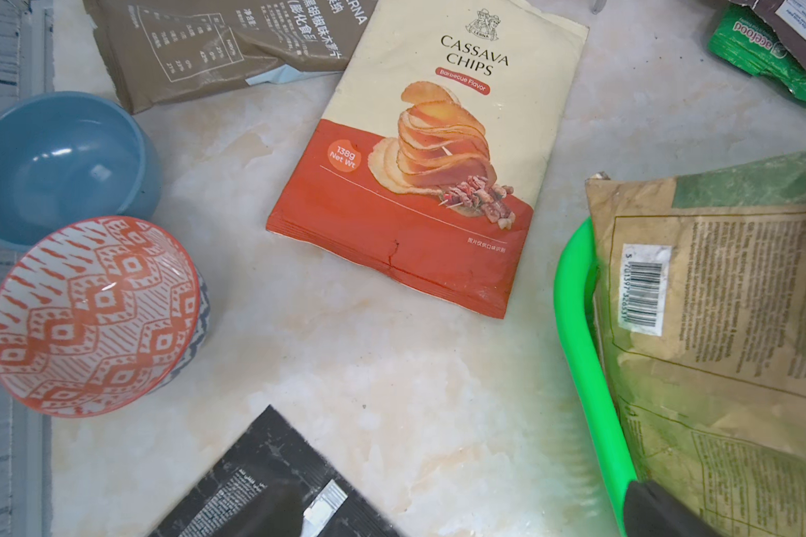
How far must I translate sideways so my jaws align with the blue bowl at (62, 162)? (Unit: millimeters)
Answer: 295 to the left
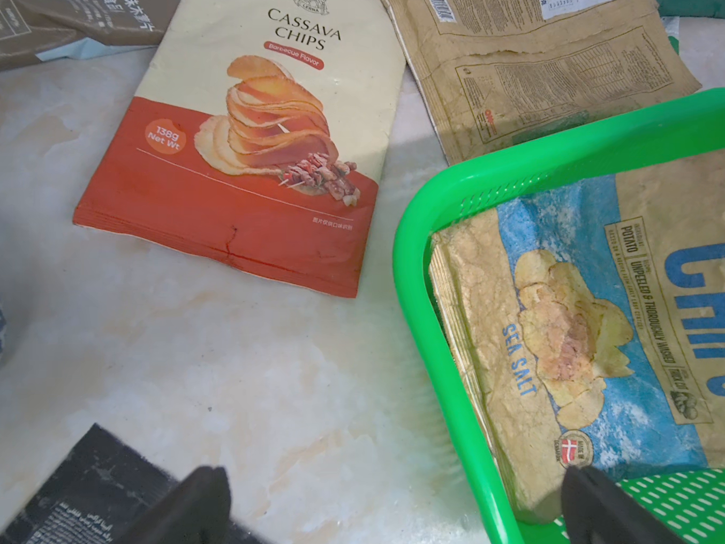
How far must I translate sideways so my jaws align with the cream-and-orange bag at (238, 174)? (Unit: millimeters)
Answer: 108 to the left
